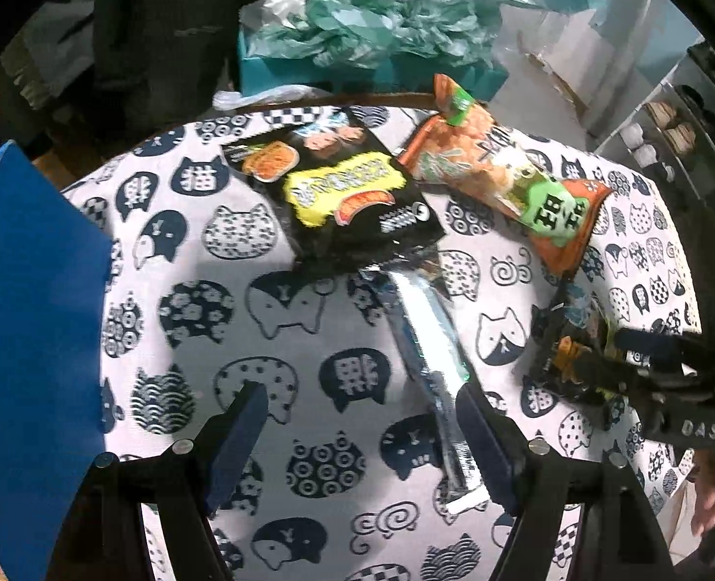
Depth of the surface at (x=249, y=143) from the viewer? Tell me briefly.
The surface at (x=249, y=143) lies at roughly 14.7cm from the camera.
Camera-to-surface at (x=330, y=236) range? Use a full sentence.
The distance from the camera to the surface at (x=330, y=236) comes out to 13.6cm.
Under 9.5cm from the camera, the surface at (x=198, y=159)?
no
